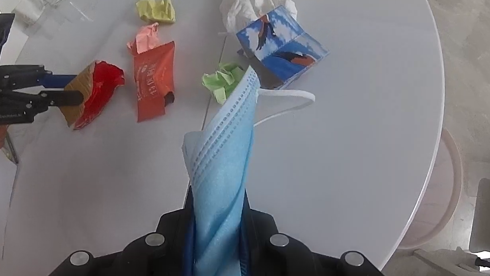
- the table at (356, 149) depth estimate: 0.169 metres
- the brown cardboard scrap depth estimate: 0.247 metres
- the blue face mask depth estimate: 0.092 metres
- the orange snack packet depth estimate: 0.233 metres
- width across the orange snack packet: 0.040 metres
- distance the table to the orange snack packet at (153, 81): 0.193 metres
